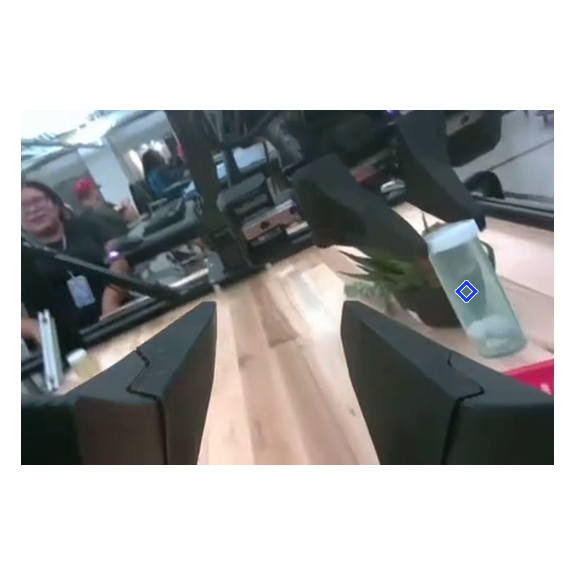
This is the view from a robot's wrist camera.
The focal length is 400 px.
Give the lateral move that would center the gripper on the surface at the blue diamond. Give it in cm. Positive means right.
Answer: 9.2
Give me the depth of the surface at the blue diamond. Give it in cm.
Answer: 18.0
